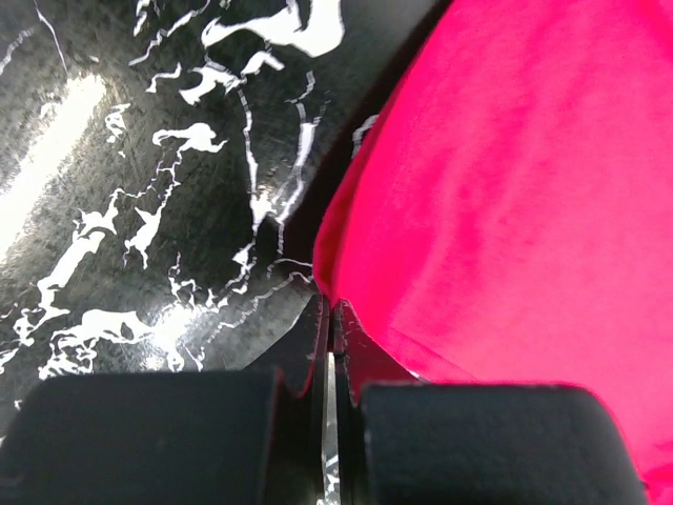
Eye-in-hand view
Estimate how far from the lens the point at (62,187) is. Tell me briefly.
The estimated depth of the point at (62,187) from the camera is 13.5 cm.
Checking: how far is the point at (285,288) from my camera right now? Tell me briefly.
Along the camera's viewing axis, the point at (285,288) is 17.4 cm out.
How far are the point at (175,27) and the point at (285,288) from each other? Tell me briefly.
As the crow flies, the point at (175,27) to the point at (285,288) is 10.2 cm.
